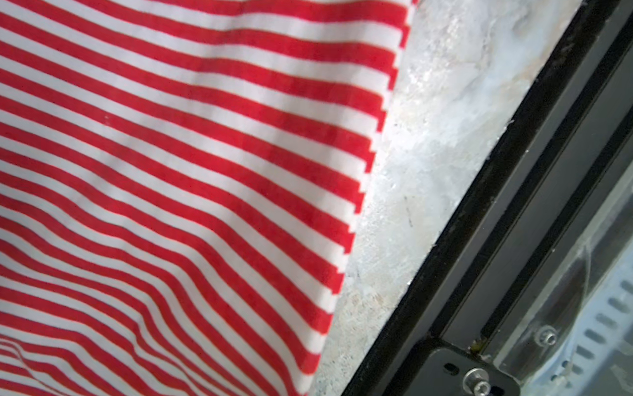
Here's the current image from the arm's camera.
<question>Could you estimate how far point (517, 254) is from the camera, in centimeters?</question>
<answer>Its depth is about 19.3 centimeters.</answer>
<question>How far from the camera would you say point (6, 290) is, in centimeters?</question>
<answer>I'd say 13.8 centimeters.</answer>
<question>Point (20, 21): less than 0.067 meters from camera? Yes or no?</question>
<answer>no</answer>
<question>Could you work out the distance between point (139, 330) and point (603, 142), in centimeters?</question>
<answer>Around 25.5 centimeters, point to point.</answer>
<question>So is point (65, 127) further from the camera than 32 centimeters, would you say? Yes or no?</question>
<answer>no</answer>
